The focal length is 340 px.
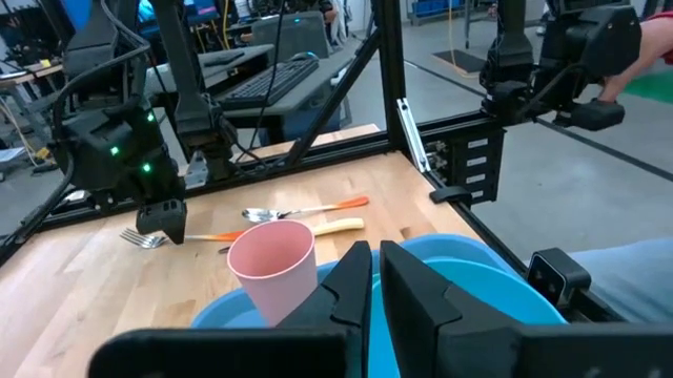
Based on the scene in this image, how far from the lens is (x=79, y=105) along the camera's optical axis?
1.202 feet

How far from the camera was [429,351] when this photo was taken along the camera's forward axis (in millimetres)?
63

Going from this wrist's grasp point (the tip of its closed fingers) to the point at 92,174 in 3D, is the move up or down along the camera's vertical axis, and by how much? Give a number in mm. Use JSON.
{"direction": "up", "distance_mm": 38}

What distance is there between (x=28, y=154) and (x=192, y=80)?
13.468 feet

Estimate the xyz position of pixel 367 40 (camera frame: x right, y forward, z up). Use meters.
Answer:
(0.049, 0.588, 0.263)

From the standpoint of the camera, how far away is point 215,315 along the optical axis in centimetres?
37.0

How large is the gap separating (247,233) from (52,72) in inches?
194.64

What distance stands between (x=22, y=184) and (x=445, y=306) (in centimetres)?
412.7

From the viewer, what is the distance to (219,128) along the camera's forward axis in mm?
610

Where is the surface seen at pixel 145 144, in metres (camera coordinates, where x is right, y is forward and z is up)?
(-0.245, 0.428, 0.061)

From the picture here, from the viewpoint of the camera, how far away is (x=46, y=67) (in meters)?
3.83

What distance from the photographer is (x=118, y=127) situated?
1.235 feet

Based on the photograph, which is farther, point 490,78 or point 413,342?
point 490,78

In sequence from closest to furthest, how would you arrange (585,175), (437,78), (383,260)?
(383,260), (585,175), (437,78)

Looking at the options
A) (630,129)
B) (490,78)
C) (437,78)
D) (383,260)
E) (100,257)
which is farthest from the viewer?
(437,78)

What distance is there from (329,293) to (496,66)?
28.48 inches

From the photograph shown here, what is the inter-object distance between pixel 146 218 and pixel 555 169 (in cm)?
228.4

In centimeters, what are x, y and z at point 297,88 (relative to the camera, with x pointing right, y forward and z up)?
(-12.5, 100.7, 30.7)

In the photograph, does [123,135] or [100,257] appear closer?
[123,135]

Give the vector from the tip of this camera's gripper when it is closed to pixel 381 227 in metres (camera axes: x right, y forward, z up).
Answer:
(0.050, 0.379, -0.031)

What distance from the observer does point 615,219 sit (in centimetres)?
162.4

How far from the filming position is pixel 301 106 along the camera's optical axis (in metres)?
0.91

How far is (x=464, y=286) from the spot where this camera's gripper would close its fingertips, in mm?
215

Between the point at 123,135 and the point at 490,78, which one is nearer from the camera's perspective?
the point at 123,135

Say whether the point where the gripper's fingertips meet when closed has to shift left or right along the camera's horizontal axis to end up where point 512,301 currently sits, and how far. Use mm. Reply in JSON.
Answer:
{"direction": "right", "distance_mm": 126}

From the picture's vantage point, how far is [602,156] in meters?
2.12

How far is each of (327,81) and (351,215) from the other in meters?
0.68
